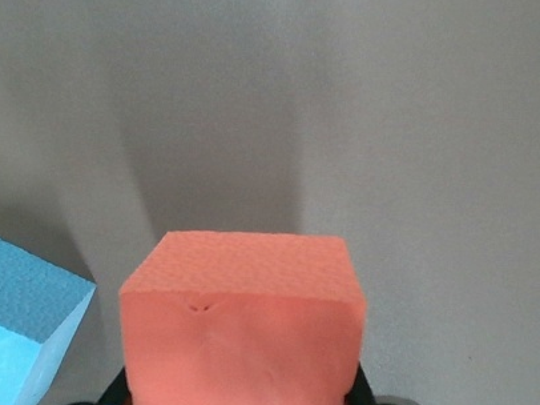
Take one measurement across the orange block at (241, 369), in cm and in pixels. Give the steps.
Actual size ≈ 5.5 cm
Opposite edges: (127, 369), (355, 369)
Size in pixels = 355 - 127 = 228 px
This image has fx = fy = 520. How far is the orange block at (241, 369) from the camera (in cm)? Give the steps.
Distance from the camera = focal length * actual size / size in pixels = 520 * 5.5 / 228 = 12.5 cm
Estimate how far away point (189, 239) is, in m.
0.160
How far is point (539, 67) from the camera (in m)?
0.224
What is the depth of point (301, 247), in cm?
15.8
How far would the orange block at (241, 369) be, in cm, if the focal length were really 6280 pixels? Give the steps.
Distance from the camera = focal length * actual size / size in pixels = 6280 * 5.5 / 228 = 151.5 cm
